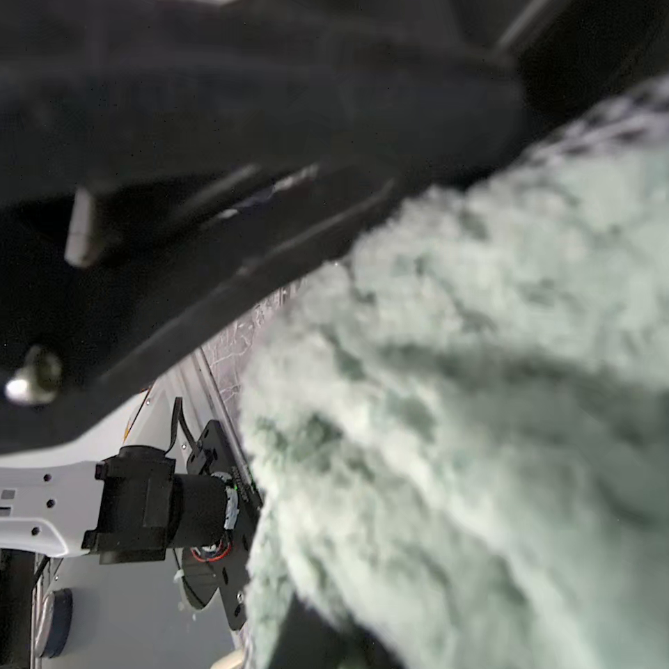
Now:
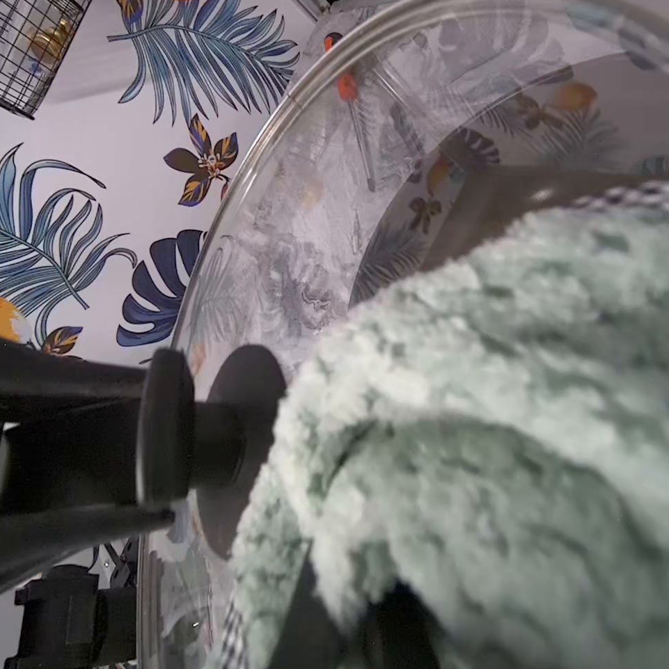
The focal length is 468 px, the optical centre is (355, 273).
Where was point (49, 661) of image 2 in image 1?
[126, 540]
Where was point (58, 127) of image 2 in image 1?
out of view
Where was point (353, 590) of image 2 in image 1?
moved
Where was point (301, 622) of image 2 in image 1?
on the gripper
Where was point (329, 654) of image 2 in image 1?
on the gripper
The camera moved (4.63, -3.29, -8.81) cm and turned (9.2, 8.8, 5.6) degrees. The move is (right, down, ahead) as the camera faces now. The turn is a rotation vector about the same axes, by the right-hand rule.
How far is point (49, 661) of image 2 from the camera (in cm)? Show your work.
In image 1: (126, 540)
Lens distortion: small, but non-square pixels can throw off triangulation
Depth ≈ 40.1 cm
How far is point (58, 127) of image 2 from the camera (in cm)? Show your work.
In image 1: out of view, so can't triangulate
Depth ≈ 60.4 cm
